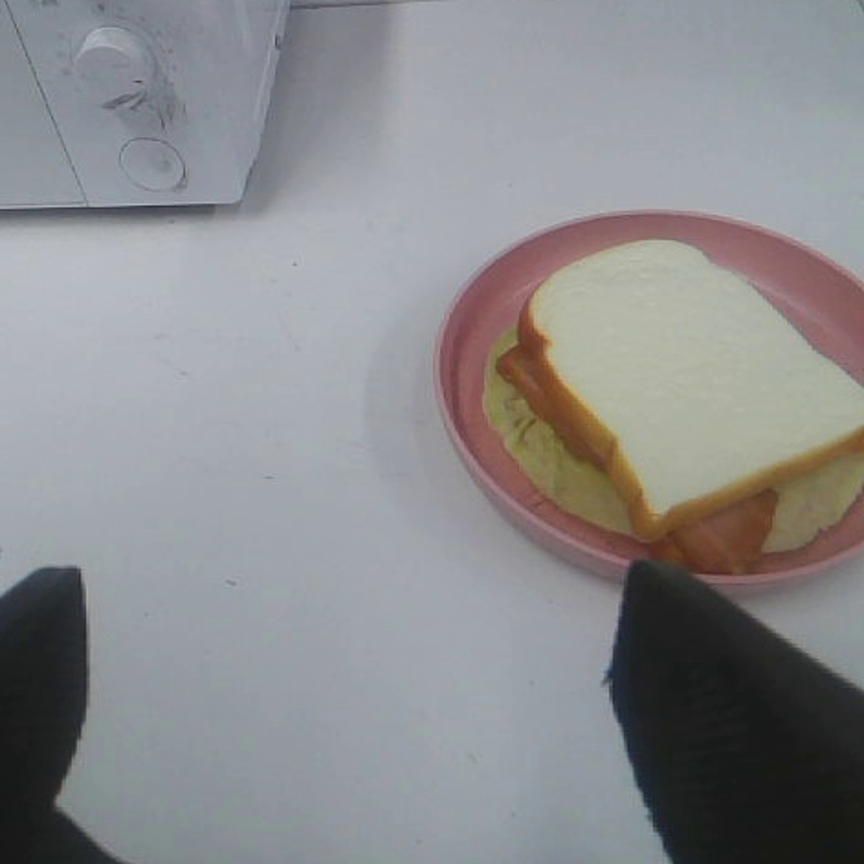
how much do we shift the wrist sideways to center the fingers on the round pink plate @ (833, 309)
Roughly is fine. 234 mm right
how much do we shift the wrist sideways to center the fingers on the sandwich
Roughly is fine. 128 mm right
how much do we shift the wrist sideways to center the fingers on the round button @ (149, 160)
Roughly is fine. 102 mm left
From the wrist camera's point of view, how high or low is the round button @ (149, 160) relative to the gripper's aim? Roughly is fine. 12 mm up
